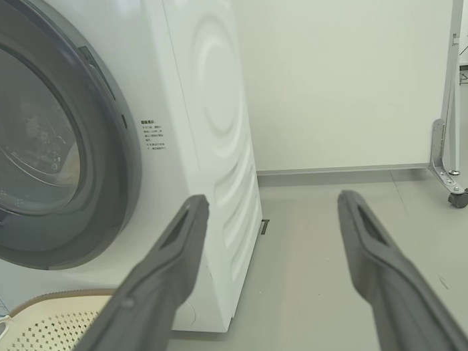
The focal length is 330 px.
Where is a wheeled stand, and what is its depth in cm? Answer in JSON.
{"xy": [458, 198], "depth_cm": 97.2}
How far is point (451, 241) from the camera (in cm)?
85.1
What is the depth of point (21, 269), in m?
0.628
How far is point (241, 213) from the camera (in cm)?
75.4
